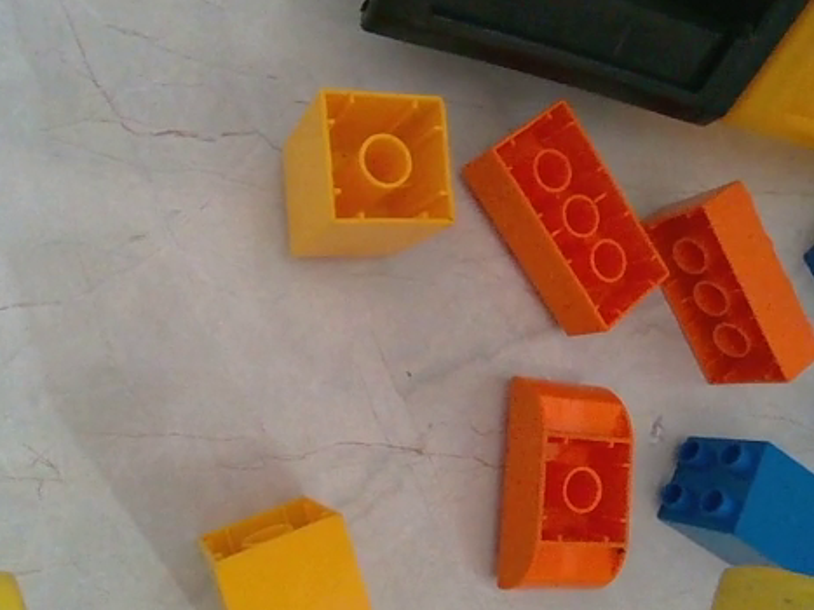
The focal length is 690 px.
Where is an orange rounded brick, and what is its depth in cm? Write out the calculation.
Position in the image: (563, 485)
Edge pixels: (561, 587), (571, 384)
Size in the image = √((571 - 561)² + (587 - 384)²) = 203 px
Real size ≈ 5.9 cm
Depth = focal length · real size / size in the image = 690 · 5.9 / 203 = 20.1 cm
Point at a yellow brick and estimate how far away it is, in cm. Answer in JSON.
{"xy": [293, 607], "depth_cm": 15.4}
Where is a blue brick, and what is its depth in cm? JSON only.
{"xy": [764, 504], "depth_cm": 20.6}
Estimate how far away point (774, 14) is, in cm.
19.1
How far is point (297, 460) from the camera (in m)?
0.190
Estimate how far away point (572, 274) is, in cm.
19.8
